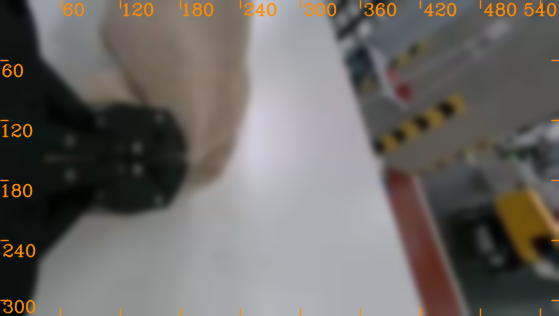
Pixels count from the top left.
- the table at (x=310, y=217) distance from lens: 0.33 meters.
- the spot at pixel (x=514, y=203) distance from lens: 3.17 meters.
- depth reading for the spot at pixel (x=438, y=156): 2.50 meters.
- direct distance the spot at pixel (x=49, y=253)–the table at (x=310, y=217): 0.24 meters.
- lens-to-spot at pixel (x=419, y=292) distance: 2.00 meters.
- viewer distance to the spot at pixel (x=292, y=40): 0.54 meters.
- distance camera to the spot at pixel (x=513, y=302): 3.27 meters.
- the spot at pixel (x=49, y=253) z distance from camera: 0.17 meters.
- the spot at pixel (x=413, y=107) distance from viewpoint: 2.14 meters.
